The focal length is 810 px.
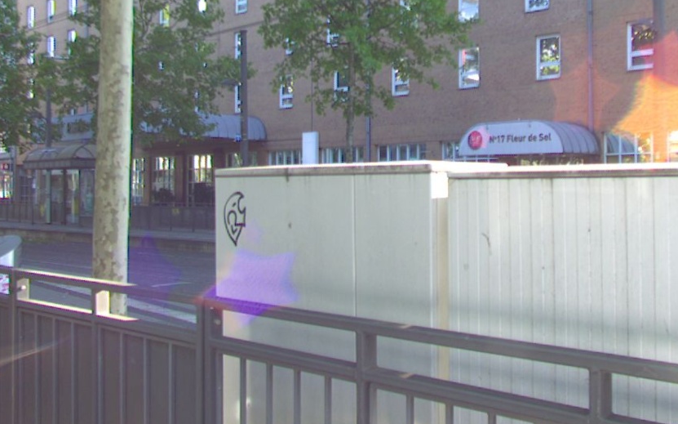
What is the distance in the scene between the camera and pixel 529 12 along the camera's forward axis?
32536 millimetres

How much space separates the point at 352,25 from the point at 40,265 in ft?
31.6

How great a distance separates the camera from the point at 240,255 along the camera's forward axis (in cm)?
2052

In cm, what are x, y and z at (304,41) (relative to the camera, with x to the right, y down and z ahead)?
(-89, -431, 2095)

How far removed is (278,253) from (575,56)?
17.0 meters

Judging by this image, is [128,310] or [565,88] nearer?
[128,310]

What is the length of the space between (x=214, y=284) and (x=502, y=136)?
60.0 ft

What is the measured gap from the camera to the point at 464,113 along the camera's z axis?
34737 millimetres

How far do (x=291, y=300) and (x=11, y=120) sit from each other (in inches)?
1132

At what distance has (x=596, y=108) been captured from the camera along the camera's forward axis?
30380mm

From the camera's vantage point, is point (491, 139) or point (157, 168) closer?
point (491, 139)

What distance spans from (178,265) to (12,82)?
24.2 m

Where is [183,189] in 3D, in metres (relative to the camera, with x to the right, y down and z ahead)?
(-9.43, -1.37, 49.62)

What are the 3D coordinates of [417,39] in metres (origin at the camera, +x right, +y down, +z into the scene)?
(1.96, -4.20, 20.23)

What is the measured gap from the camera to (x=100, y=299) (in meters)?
10.8

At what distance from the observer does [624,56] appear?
29.6m

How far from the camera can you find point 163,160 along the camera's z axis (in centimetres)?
5155

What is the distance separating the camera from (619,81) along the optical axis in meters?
29.8

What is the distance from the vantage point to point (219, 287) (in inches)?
563

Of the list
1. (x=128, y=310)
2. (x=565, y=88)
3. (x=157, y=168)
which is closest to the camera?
(x=128, y=310)

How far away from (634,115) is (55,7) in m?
46.5

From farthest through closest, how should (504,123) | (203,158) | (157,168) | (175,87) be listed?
(157,168) → (203,158) → (504,123) → (175,87)
